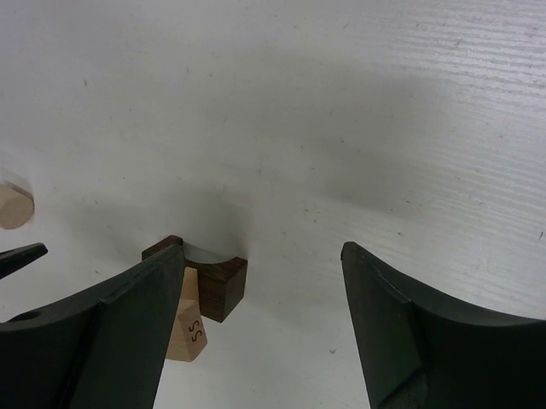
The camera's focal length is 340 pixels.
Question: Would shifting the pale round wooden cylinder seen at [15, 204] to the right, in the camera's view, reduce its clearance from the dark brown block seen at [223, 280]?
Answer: Yes.

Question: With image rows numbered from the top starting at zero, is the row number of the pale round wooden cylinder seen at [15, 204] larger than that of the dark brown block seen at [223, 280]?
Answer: No.

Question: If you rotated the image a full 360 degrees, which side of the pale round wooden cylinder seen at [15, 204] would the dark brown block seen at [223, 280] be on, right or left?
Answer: Right.

